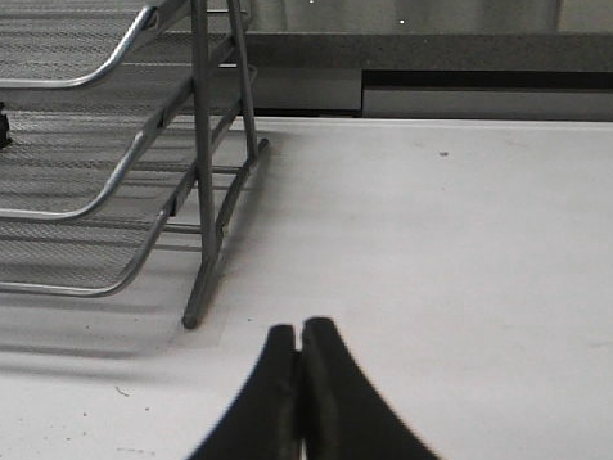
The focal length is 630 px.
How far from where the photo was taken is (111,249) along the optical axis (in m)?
0.468

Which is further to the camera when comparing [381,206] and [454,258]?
[381,206]

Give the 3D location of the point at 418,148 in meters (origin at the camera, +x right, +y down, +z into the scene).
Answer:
(0.110, -0.080, 0.620)

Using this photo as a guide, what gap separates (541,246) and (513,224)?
0.034 meters

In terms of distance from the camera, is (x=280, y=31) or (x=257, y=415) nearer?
(x=257, y=415)

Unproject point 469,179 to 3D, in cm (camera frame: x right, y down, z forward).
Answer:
(14.5, -4.5, 56.4)

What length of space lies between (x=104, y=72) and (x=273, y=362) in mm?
253

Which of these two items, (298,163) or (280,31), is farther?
(280,31)

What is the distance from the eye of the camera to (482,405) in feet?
1.129

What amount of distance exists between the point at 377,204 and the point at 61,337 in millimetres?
264

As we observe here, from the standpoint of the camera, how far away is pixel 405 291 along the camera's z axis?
0.429 metres

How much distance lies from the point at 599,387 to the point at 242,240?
0.844 ft

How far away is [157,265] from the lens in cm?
45.7

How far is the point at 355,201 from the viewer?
0.535 meters

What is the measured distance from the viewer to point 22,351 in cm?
38.3

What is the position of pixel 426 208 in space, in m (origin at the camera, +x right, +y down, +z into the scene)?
(0.098, -0.018, 0.522)

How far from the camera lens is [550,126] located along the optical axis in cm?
65.6

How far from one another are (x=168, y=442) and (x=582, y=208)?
1.218 ft

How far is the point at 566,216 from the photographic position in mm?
507

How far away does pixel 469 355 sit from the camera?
375 mm

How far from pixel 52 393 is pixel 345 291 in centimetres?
18.9

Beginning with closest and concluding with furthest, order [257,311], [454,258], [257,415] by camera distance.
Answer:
[257,415] → [257,311] → [454,258]

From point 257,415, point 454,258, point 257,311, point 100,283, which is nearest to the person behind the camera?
point 257,415
